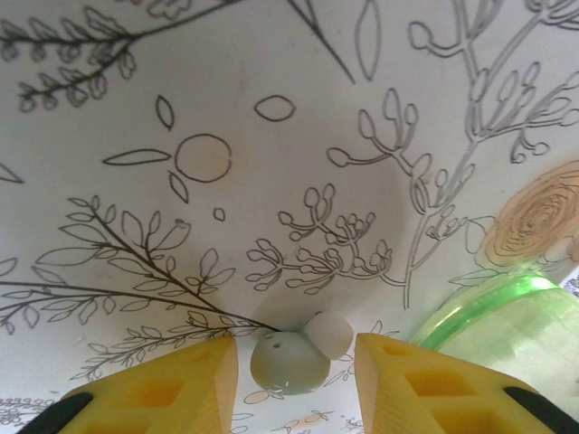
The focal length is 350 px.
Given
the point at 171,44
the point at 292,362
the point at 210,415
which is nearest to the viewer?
the point at 171,44

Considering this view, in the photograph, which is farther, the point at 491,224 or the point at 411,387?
the point at 491,224

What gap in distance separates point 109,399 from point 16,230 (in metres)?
0.03

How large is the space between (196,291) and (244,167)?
31 millimetres

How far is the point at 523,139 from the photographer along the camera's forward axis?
0.08m

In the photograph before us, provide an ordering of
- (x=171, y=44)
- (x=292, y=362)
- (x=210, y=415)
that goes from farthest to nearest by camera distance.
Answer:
(x=292, y=362)
(x=210, y=415)
(x=171, y=44)

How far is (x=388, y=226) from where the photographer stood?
0.08 metres

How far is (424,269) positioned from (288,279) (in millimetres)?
41

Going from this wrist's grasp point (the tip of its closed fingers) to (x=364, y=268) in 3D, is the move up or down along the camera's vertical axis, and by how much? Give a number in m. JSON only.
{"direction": "up", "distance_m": 0.023}

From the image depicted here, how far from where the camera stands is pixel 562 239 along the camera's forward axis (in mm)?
113

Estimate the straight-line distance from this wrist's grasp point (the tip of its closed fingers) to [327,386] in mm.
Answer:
44

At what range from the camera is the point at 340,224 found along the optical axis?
0.08 m

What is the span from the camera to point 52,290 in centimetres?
6.3

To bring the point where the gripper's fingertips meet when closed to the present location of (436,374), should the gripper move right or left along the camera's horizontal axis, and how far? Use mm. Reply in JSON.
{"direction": "right", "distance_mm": 28}

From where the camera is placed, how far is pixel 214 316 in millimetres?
82

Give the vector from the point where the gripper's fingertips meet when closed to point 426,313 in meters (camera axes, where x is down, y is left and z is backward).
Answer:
(-0.004, -0.043, -0.022)

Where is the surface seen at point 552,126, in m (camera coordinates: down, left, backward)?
(-0.020, -0.058, -0.078)

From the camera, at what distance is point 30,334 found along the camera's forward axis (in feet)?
0.22

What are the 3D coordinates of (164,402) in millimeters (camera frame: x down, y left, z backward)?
(37, 26, -70)

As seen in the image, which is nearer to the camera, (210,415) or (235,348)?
(210,415)

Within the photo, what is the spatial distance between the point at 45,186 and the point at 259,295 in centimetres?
4.8

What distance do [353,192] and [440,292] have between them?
58 millimetres

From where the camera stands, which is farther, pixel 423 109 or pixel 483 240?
pixel 483 240

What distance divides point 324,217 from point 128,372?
0.05 m

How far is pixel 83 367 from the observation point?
3.12 inches

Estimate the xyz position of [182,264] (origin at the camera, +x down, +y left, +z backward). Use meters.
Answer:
(0.009, 0.022, -0.069)

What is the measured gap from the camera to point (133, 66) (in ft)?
0.15
